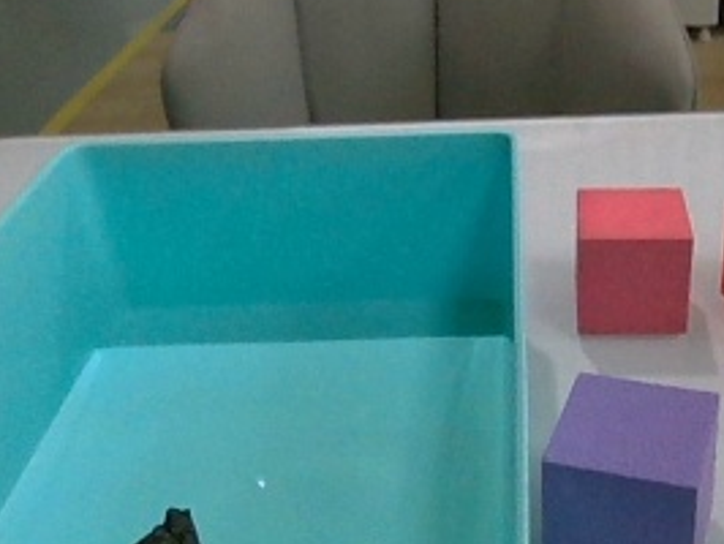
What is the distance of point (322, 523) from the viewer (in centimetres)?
46.8

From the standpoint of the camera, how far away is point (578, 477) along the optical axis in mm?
389

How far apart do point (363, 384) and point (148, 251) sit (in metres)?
0.147

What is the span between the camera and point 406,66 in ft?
3.462

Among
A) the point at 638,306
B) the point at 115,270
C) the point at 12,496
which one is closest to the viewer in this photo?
the point at 12,496

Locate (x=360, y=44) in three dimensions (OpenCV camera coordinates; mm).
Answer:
(1, -216, 1047)

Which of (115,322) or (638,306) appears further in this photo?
(115,322)

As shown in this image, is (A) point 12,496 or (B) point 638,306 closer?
(A) point 12,496

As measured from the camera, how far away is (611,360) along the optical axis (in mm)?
554

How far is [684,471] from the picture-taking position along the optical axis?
0.378 metres

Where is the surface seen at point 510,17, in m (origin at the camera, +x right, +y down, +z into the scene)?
(0.139, -0.237, 1.006)

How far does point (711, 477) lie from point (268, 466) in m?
0.200

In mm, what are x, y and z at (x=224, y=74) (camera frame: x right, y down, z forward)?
(-119, -175, 993)

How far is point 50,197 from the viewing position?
56.5 centimetres

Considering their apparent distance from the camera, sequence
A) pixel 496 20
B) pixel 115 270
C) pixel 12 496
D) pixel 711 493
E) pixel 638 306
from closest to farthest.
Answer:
pixel 711 493
pixel 12 496
pixel 638 306
pixel 115 270
pixel 496 20

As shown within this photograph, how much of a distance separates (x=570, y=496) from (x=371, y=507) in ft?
0.354

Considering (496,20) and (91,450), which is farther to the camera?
(496,20)

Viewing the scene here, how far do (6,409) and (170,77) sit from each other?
1.765 feet

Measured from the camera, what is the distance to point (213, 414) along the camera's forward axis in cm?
54.6

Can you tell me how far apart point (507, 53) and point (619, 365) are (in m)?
0.532

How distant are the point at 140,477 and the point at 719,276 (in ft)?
1.110

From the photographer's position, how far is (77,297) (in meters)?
0.584

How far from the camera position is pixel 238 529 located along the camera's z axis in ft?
1.547
